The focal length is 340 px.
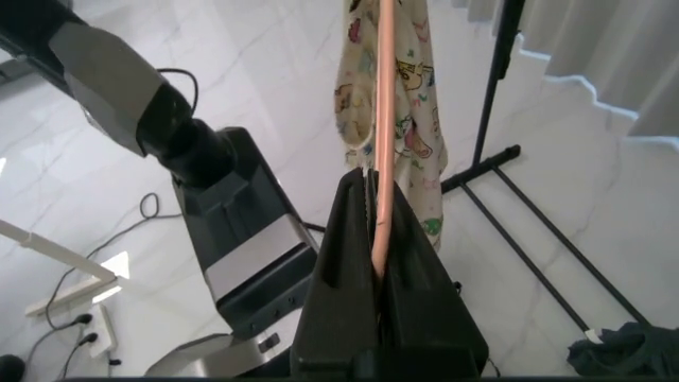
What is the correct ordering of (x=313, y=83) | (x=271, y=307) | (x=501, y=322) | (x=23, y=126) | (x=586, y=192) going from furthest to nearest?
1. (x=23, y=126)
2. (x=313, y=83)
3. (x=586, y=192)
4. (x=501, y=322)
5. (x=271, y=307)

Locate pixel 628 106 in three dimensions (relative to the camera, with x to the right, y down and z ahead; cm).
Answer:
(110.0, -32.6, 126.3)

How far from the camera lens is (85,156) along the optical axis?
68.87 inches

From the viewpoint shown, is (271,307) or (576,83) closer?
(271,307)

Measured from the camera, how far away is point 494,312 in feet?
3.378

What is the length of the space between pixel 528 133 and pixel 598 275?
0.585 m

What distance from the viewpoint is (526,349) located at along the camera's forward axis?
962mm

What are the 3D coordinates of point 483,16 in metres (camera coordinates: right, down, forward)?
(0.735, -0.890, 1.695)

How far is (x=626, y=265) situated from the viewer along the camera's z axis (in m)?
1.020

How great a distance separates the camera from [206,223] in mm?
498

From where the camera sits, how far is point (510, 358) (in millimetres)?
960

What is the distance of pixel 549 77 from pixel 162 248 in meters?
1.767

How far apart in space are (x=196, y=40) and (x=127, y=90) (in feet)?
6.704

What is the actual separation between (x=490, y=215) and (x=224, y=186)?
980mm

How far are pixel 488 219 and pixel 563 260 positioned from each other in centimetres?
25.5

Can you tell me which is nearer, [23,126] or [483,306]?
[483,306]

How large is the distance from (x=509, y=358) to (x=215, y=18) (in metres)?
2.429

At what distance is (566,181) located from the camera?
120.2 cm

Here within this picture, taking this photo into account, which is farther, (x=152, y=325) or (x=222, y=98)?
(x=222, y=98)

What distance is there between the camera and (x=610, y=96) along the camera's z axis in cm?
129.0

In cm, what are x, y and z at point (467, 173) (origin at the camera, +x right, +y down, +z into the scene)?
(48.3, -7.2, 126.2)

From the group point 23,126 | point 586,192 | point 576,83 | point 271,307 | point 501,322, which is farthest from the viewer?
point 23,126

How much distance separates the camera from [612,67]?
4.079ft
